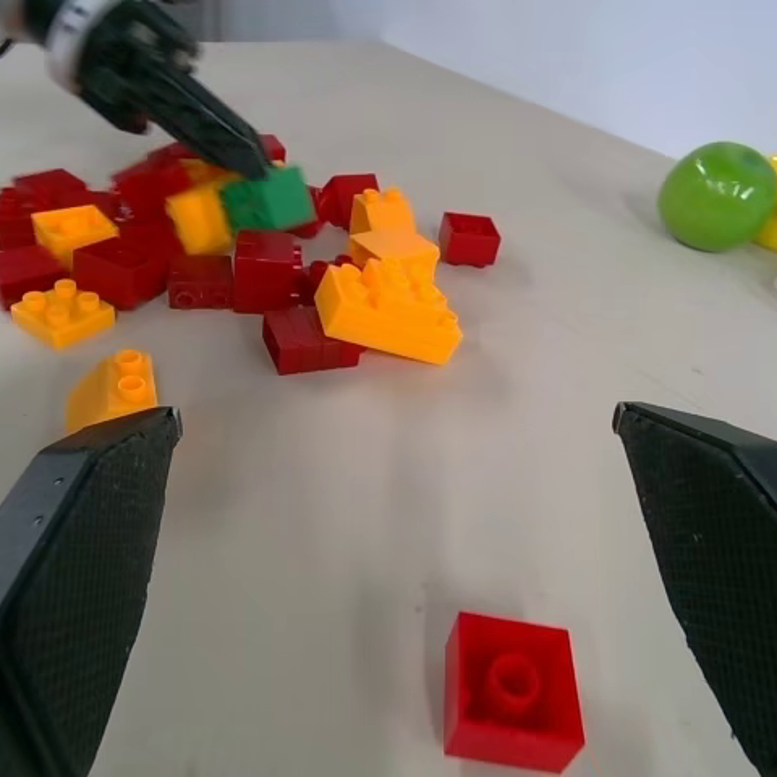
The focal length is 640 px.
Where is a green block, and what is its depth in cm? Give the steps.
Location: (274, 203)
Endpoints: (229, 216), (307, 189)
Size in the image = √((307 − 229)² + (216 − 189)²) = 83 px
Actual size ≈ 4.2 cm
Depth = focal length × actual size / size in the image = 640 × 4.2 / 83 = 32.4 cm
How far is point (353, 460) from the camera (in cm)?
24.6
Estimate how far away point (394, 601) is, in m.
0.20
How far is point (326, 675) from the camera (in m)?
0.18
